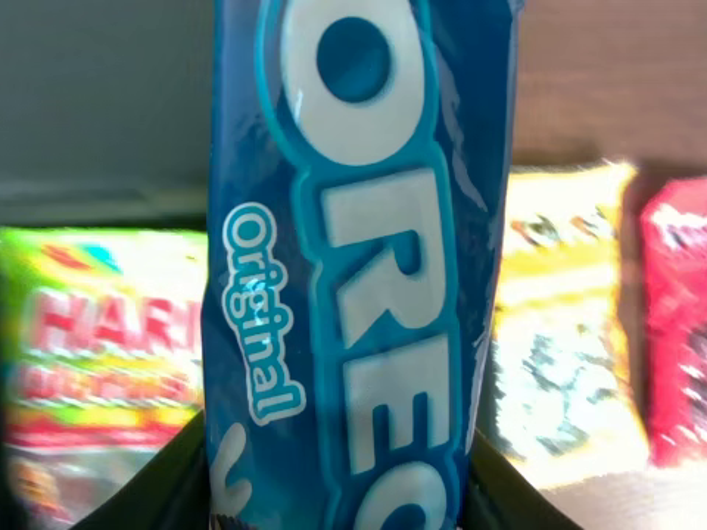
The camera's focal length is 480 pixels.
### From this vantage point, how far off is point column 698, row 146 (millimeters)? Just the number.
305

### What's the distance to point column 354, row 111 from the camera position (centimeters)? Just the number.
6.5

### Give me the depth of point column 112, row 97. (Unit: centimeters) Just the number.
14.7

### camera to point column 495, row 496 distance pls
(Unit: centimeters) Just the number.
6.3

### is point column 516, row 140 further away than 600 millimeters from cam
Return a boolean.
false

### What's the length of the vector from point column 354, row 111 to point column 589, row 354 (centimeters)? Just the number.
23.5

